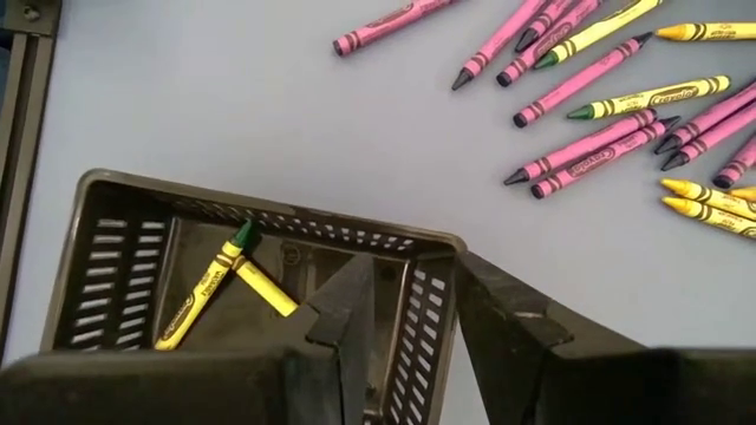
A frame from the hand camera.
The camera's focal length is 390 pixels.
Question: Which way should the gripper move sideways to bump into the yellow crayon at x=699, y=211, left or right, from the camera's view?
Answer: right

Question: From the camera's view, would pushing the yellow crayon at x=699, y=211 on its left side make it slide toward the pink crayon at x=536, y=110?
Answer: no

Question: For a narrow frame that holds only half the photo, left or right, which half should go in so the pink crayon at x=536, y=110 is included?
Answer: right

